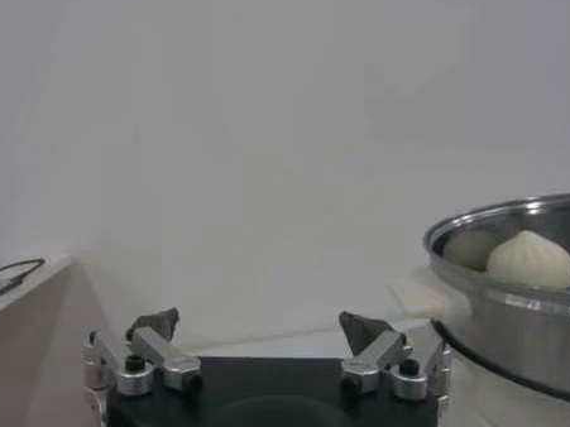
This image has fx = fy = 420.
Is the spot at (470, 284) nearer the camera than the spot at (464, 172), or is it the reverse?
The closer one is the spot at (470, 284).
Work out how far the steamer near (546, 324) is from the camera's viewpoint.
Maybe 10.9 inches.
Taking depth into account, what's the distance between the spot at (84, 18) and the steamer near (546, 324)?
Close to 26.8 inches.
Can you tell how far the spot at (84, 18) is from the camera?
It's roughly 23.8 inches from the lens.
Any idea how far the spot at (499, 169) is from the spot at (537, 66)?
Roughly 6.1 inches.
The spot at (470, 284) to the spot at (379, 126), how far?
Best guess: 15.0 inches.
the depth at the spot at (499, 169)?
Estimated at 26.3 inches.
Does the spot at (379, 126) fall at a range of less than 56 inches from the camera? Answer yes or no.
yes
